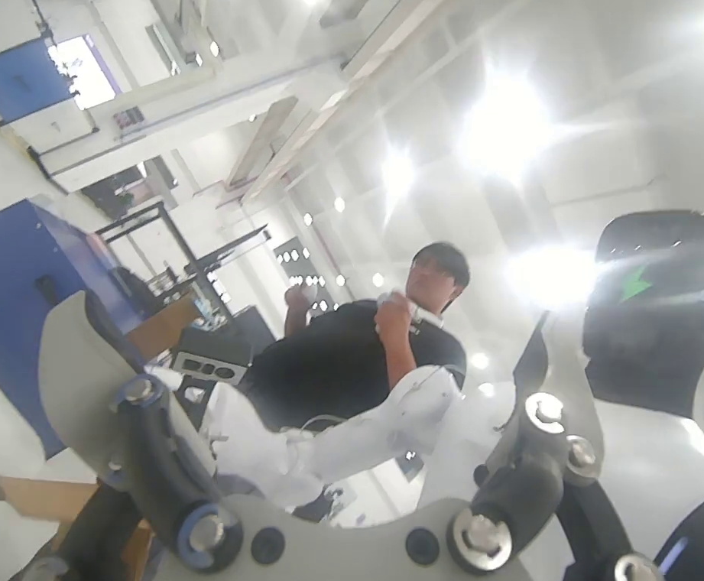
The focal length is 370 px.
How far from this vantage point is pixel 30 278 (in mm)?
607

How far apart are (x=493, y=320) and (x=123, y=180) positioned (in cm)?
688.9

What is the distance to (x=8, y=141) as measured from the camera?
14.362ft

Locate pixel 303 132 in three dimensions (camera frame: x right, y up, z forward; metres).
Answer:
(-0.926, 2.989, 6.917)

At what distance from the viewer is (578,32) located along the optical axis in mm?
3624

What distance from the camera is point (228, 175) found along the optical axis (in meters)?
7.824

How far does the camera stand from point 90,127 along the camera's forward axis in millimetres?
5166

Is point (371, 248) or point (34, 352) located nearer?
point (34, 352)

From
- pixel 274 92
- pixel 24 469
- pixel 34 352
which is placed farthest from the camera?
pixel 274 92

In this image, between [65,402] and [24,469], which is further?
[24,469]

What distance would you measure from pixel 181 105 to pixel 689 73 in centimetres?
613.3

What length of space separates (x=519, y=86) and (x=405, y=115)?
6.561 ft

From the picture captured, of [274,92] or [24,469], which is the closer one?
[24,469]

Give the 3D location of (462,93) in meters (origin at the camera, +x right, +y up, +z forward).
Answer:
(1.519, 2.697, 4.971)

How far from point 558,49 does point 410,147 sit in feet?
8.445

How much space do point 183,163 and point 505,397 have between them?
26.941 ft

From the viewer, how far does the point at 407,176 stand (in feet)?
20.638

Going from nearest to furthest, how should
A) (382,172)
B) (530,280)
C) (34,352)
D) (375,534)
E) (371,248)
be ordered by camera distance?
(375,534) < (34,352) < (530,280) < (382,172) < (371,248)

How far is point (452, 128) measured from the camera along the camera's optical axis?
5294mm

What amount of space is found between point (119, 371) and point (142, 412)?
13 mm

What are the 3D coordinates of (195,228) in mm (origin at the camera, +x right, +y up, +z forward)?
(-3279, 1288, 7614)

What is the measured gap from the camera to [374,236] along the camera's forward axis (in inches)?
302.28

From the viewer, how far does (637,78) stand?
11.082ft
